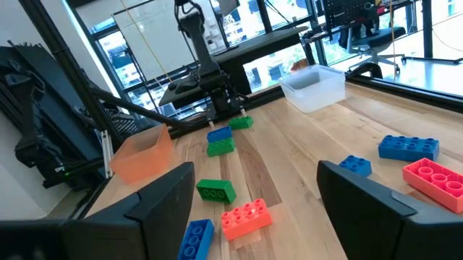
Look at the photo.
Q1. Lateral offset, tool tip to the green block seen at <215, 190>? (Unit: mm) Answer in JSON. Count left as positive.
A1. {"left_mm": 43}

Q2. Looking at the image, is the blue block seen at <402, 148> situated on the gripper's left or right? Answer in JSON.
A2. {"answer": "right"}

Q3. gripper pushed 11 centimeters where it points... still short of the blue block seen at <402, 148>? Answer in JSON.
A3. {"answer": true}

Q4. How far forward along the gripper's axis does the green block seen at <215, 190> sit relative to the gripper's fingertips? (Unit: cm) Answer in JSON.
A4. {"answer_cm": 23}

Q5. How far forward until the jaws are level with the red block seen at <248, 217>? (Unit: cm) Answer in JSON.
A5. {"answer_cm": 15}

